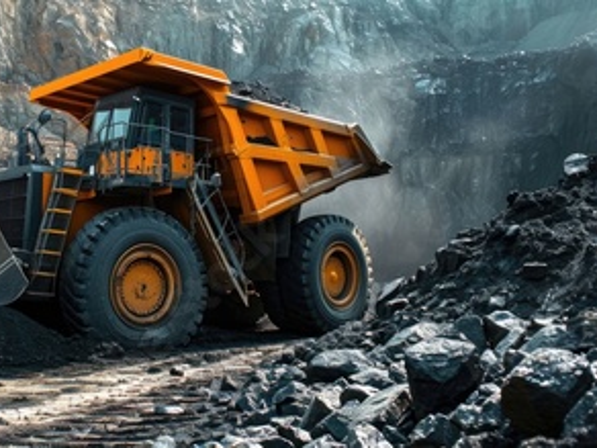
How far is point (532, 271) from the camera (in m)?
5.275
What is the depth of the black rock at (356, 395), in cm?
326.4
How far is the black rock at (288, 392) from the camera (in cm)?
379.4
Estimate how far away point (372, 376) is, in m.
3.569
